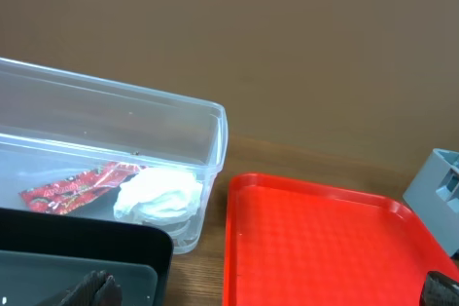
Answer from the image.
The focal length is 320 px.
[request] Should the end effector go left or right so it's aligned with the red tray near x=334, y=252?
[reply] Looks like right.
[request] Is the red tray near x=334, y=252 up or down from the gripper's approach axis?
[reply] To aim directly at the red tray near x=334, y=252, the end effector must shift, in its own frame, down.
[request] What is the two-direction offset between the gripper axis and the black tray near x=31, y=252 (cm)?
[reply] You'd move 21 centimetres to the left and 11 centimetres down.
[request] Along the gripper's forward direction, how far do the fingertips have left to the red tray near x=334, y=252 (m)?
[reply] 0.24 metres forward.
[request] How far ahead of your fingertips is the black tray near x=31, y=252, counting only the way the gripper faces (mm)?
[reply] I'd say 150 millimetres.
